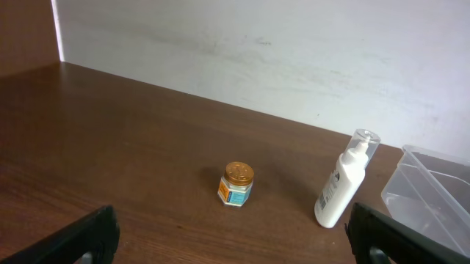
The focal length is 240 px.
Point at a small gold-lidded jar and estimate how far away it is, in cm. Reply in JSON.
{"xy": [236, 184], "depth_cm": 30.2}
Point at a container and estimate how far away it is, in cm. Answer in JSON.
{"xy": [427, 191], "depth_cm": 30.7}
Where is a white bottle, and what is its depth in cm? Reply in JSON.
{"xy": [346, 177], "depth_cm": 28.1}
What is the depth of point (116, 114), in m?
0.476
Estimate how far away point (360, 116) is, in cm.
59.5
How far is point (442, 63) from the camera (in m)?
0.513
